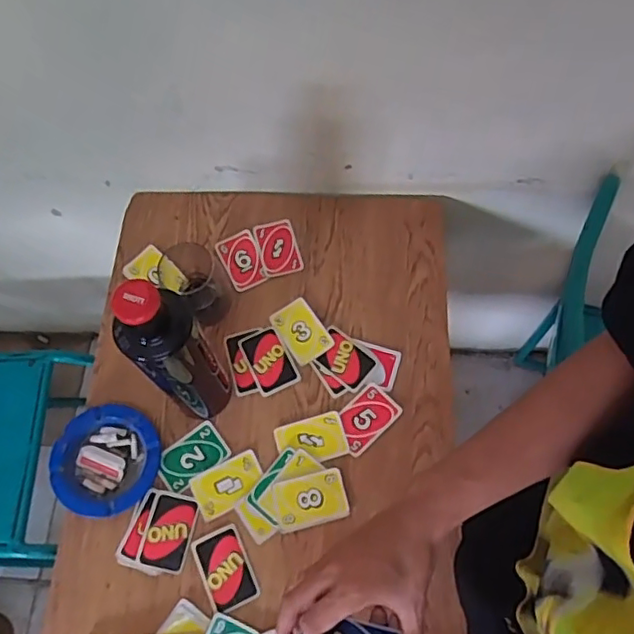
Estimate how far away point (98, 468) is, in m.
0.690
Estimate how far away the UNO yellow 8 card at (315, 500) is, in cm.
69.2
